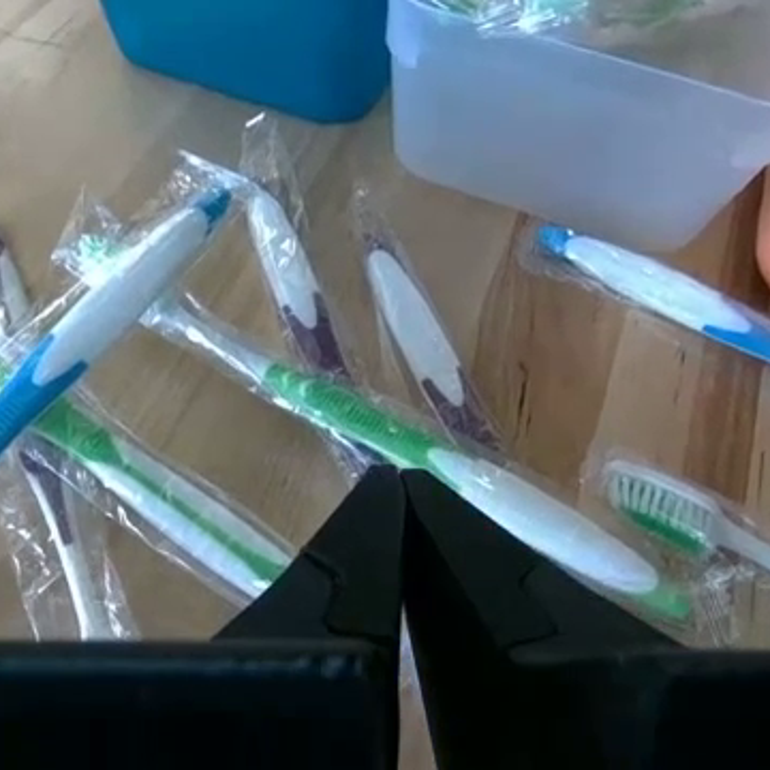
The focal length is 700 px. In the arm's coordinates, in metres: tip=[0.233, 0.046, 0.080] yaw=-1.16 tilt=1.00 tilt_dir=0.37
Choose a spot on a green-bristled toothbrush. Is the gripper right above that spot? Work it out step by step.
Green-bristled toothbrush: at (659, 501)
Going straight down, the gripper lands at: (358, 649)
Offset right in the picture ≈ 0.077 m
Offset up in the picture ≈ 0.035 m
Picture right, in the arm's axes = (cos(yaw), sin(yaw)) = (cos(-1.16), sin(-1.16)) = (0.399, -0.917)
Picture up, in the arm's axes = (-sin(yaw), cos(yaw)) = (0.917, 0.399)
Move = offset right · picture right + offset up · picture up = 0.077 · (0.399, -0.917) + 0.035 · (0.917, 0.399) = (0.063, -0.057) m
Target = tip + move = (0.233, 0.046) + (0.063, -0.057) = (0.296, -0.011) m
Length of the move = √(0.063² + (-0.057)²) = 0.085 m
Lined up (within 0.02 m)? 0.085 ≥ 0.02, so no
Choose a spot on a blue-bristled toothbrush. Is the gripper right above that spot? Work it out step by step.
Blue-bristled toothbrush: at (632, 274)
Going straight down, the gripper lands at: (358, 649)
Offset right in the picture ≈ 0.089 m
Offset up in the picture ≈ 0.114 m
Picture right, in the arm's axes = (cos(yaw), sin(yaw)) = (cos(-1.16), sin(-1.16)) = (0.399, -0.917)
Picture up, in the arm's axes = (-sin(yaw), cos(yaw)) = (0.917, 0.399)
Move = offset right · picture right + offset up · picture up = 0.089 · (0.399, -0.917) + 0.114 · (0.917, 0.399) = (0.140, -0.036) m
Target = tip + move = (0.233, 0.046) + (0.140, -0.036) = (0.373, 0.010) m
Length of the move = √(0.140² + (-0.036)²) = 0.145 m
Lined up (within 0.02 m)? 0.145 ≥ 0.02, so no
